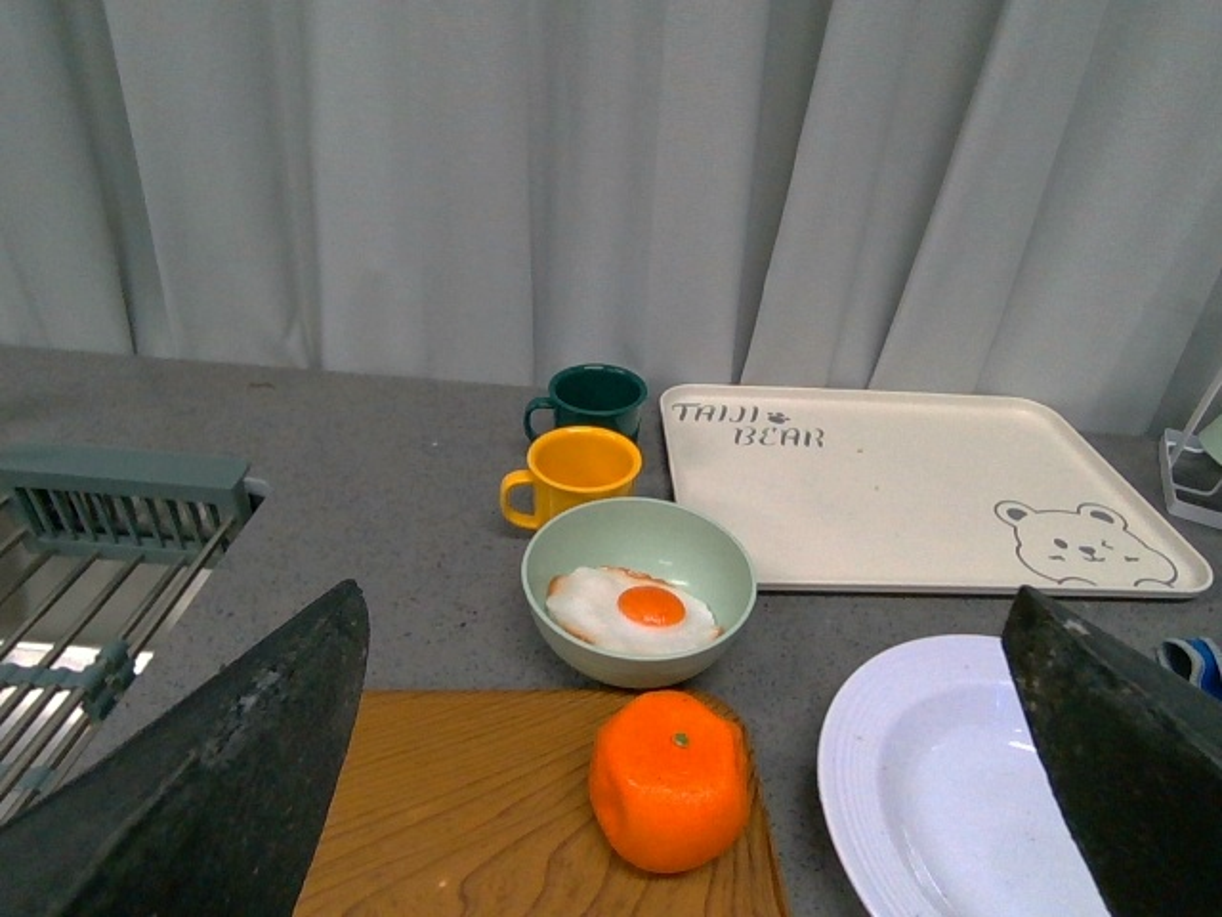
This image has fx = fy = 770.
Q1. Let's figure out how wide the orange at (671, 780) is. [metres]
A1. Maybe 0.070 m.

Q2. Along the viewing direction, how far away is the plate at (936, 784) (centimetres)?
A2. Maybe 39.0 cm.

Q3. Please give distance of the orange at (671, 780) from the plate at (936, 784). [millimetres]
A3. Looks like 165 mm.

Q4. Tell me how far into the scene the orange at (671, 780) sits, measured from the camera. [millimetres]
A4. Approximately 315 mm.

